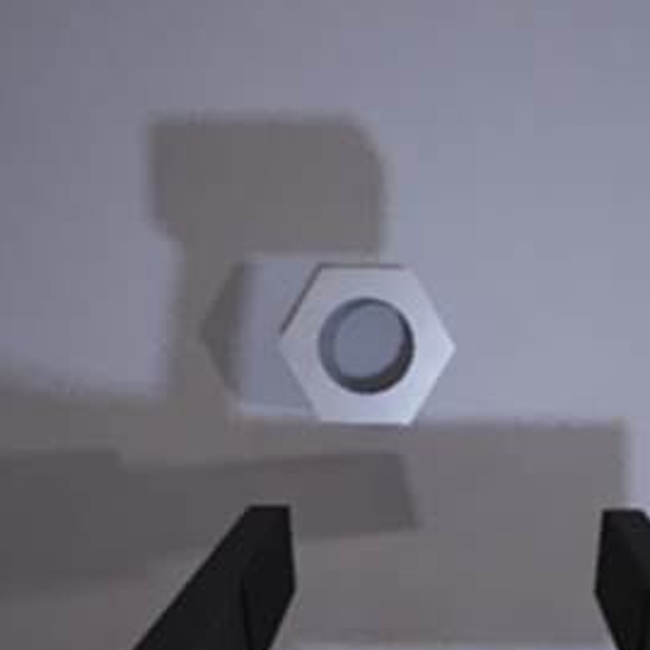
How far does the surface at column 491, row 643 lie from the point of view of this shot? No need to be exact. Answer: Approximately 6 inches.
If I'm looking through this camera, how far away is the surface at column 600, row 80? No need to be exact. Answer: Approximately 6 inches.
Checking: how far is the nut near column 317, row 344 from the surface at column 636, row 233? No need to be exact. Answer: Approximately 4 inches.
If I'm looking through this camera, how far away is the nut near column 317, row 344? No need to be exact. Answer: Approximately 5 inches.
